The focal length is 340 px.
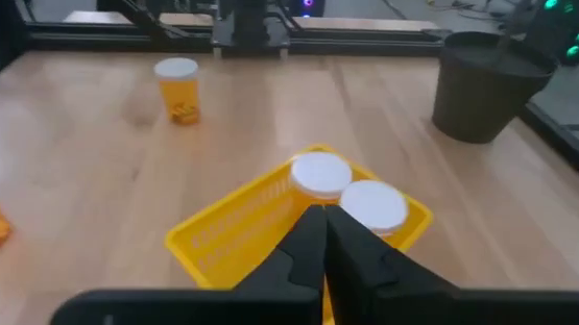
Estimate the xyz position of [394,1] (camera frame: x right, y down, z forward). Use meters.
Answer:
(1.142, -1.746, 3.668)

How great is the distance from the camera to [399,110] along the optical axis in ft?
1.51

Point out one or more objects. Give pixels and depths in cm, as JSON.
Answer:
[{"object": "plant pot", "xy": [486, 85], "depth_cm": 35.1}]

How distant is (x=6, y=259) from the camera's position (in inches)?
10.25

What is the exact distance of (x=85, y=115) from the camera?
1.355 ft

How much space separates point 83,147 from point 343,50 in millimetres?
424

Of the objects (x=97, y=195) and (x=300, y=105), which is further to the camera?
(x=300, y=105)

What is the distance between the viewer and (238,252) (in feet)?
0.88

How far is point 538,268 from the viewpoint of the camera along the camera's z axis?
283 millimetres

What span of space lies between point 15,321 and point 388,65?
56.4cm

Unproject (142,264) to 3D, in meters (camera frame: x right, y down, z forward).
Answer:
(-0.116, 0.080, 0.265)

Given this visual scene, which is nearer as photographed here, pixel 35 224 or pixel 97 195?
pixel 35 224

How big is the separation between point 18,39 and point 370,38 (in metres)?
0.57

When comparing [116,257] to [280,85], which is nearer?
[116,257]

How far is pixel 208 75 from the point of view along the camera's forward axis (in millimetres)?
506

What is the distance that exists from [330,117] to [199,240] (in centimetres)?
26.0

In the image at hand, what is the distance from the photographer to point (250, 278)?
0.06 metres

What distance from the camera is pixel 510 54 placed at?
1.315 ft
